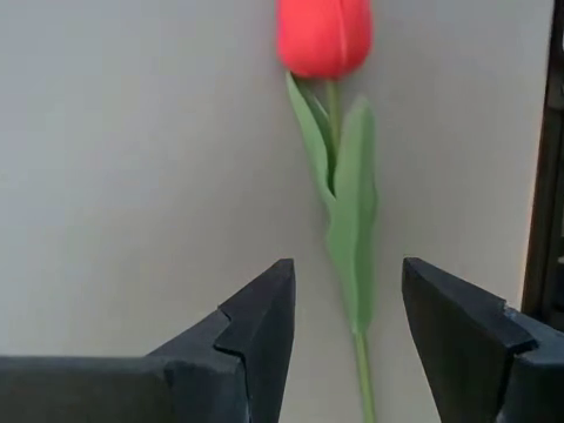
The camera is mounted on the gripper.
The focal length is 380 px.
whats the distance gripper tips -> the red tulip
The gap from the gripper tips to the red tulip is around 7.8 cm.

The leaf at (354, 207) — how much sideways and how much up or down to line up?
You point straight at the leaf at (354, 207) after moving 0.5 cm right and 1.0 cm up.

What's the end-effector-frame vertical offset between the gripper's line and the green stem at (360, 336)?
According to the wrist camera, the green stem at (360, 336) sits relative to the claw's center line at 4.7 cm down.

Along the line the hand is pointing, how far ahead of the fingertips does the leaf at (354, 207) lie?
The along-axis distance from the fingertips to the leaf at (354, 207) works out to 3.6 cm.

